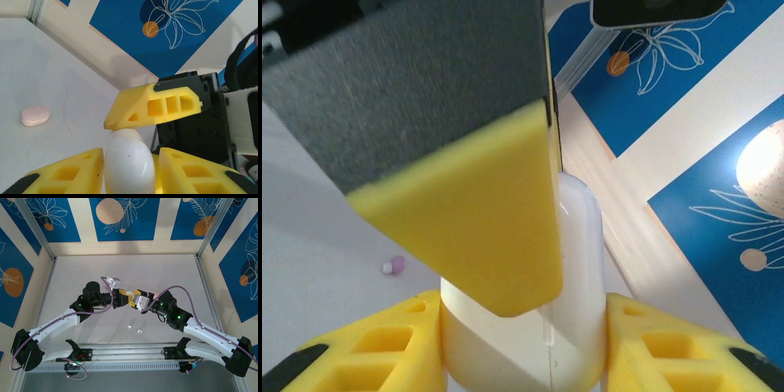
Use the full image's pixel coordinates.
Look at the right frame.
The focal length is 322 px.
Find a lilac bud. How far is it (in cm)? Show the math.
Location: (393, 266)
Edges: (383, 264), (404, 264)
Apparent size = 404 - 383 = 21 px
Physical size ≈ 2.3 cm
Depth = focal length · physical size / apparent size = 322 · 2.3 / 21 = 35.3 cm
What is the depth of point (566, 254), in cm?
7.7
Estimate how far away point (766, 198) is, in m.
0.514
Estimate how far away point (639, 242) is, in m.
0.663
